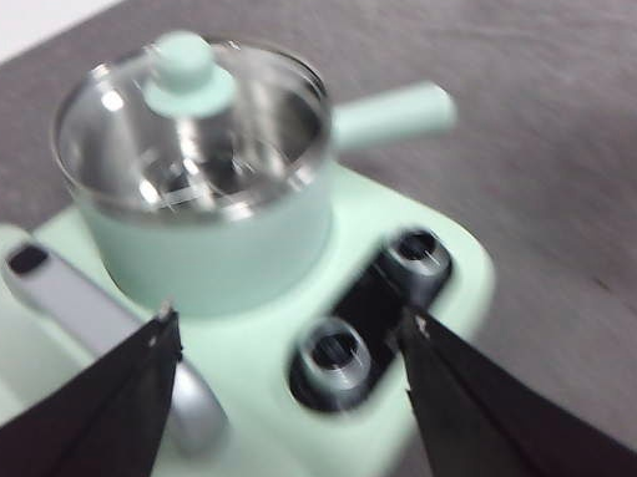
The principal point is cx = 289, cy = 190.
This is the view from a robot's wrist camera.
[request] Suppose the fingertips of the gripper sit at the origin. Along the camera axes, x forward, y left, z up, where is the lid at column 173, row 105, in metres?
[reply] [0.177, 0.063, 0.075]
